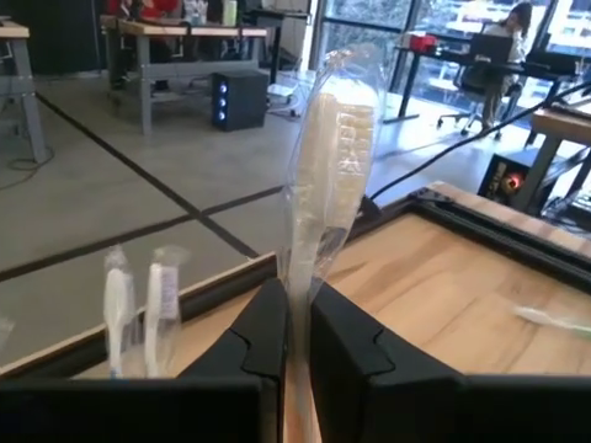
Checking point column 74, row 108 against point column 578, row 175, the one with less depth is point column 578, row 175.
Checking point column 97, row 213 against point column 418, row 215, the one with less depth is point column 418, row 215.
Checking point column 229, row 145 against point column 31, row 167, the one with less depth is point column 31, row 167.
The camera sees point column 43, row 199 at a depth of 2.20m.
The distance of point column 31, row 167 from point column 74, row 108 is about 1.40m.
